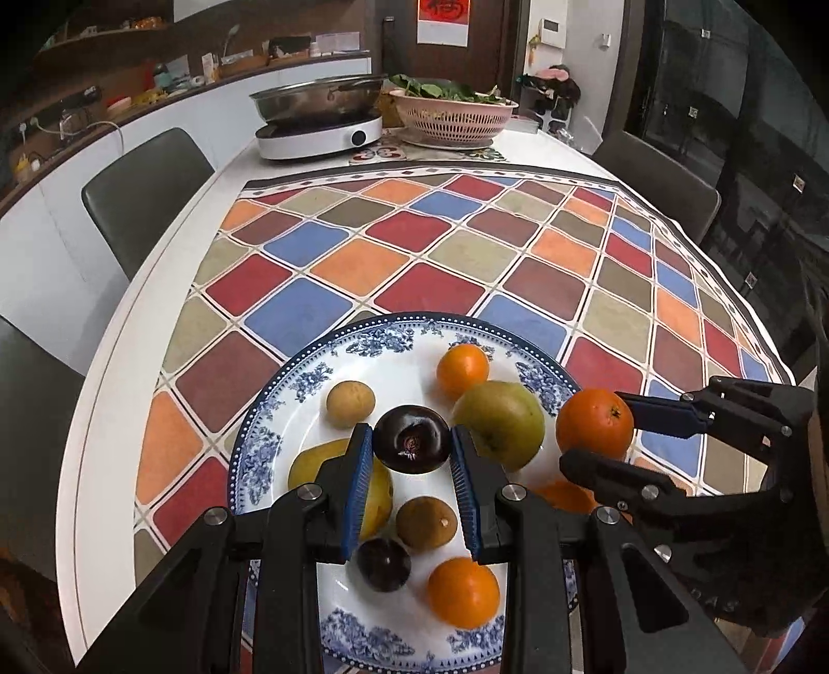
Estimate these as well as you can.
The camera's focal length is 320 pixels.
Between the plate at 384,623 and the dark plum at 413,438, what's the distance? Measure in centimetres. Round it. 10 centimetres
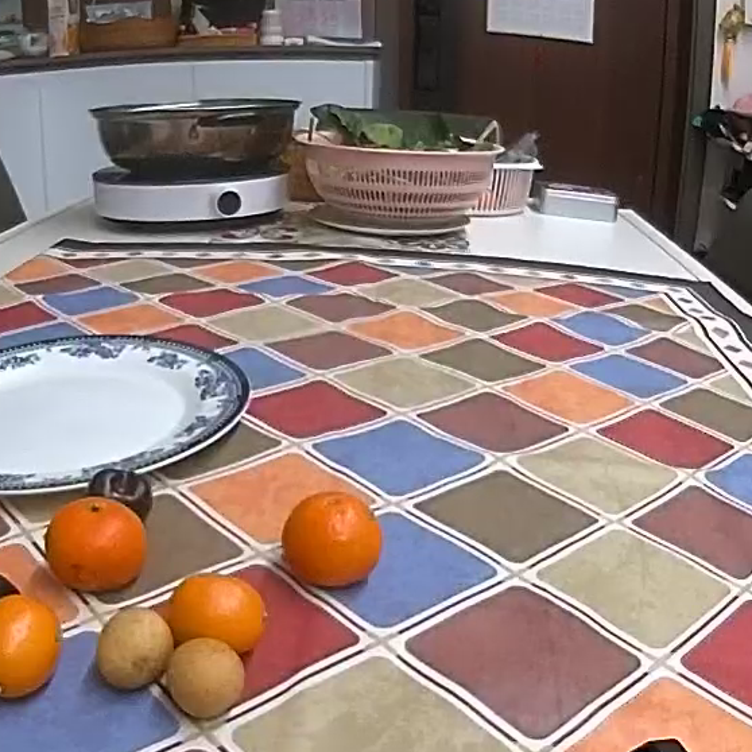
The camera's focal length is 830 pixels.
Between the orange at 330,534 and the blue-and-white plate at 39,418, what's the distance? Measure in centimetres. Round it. 23 centimetres
